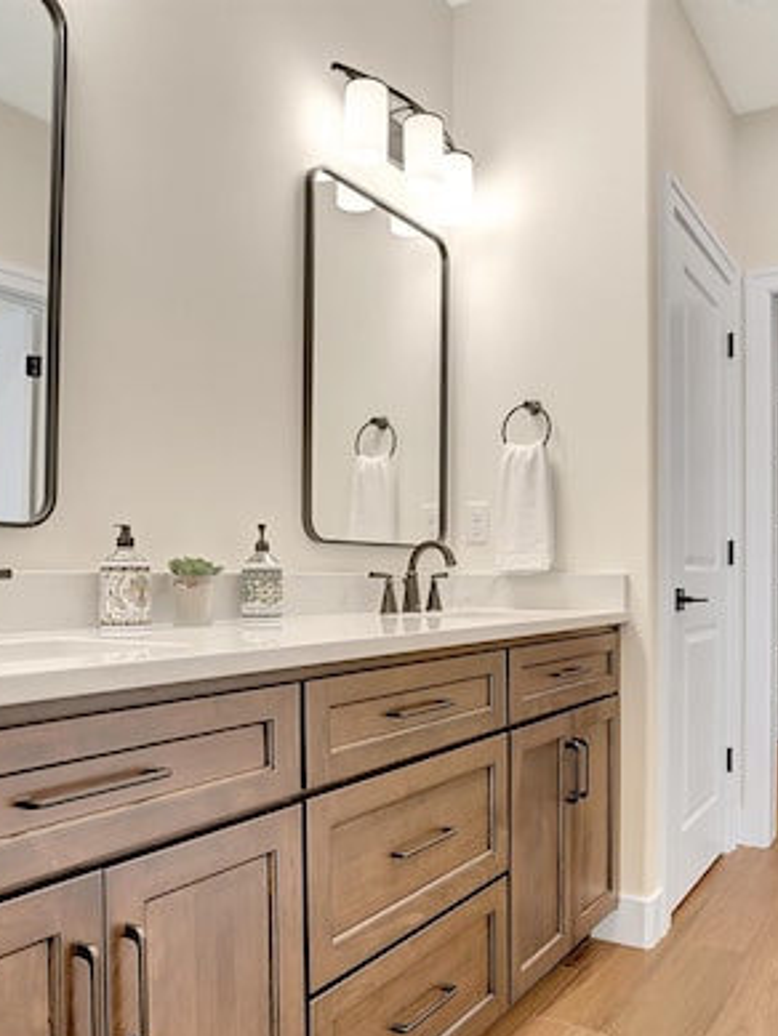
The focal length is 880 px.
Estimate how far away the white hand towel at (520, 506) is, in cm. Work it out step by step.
Edge pixels: (524, 443), (524, 572)
Actual size ≈ 35.6 cm
Size in the image = 572 − 443 = 129 px
Distance from the camera = focal length × actual size ÷ size in the image = 880 × 35.6 ÷ 129 = 242.9 cm
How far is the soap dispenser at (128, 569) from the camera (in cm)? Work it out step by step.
Edge pixels: (124, 523), (124, 627)
Actual size ≈ 18.9 cm
Size in the image = 627 − 523 = 104 px
Distance from the camera = focal length × actual size ÷ size in the image = 880 × 18.9 ÷ 104 = 159.9 cm
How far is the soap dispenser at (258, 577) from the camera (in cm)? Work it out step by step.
Edge pixels: (261, 523), (261, 619)
Actual size ≈ 20.5 cm
Size in the image = 619 − 523 = 96 px
Distance from the camera = focal length × actual size ÷ size in the image = 880 × 20.5 ÷ 96 = 187.9 cm
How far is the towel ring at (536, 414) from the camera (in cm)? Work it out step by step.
Edge pixels: (500, 424), (553, 423)
Actual size ≈ 15.1 cm
Size in the image = √((553 − 500)² + (424 − 423)²) = 53 px
Distance from the camera = focal length × actual size ÷ size in the image = 880 × 15.1 ÷ 53 = 250.7 cm
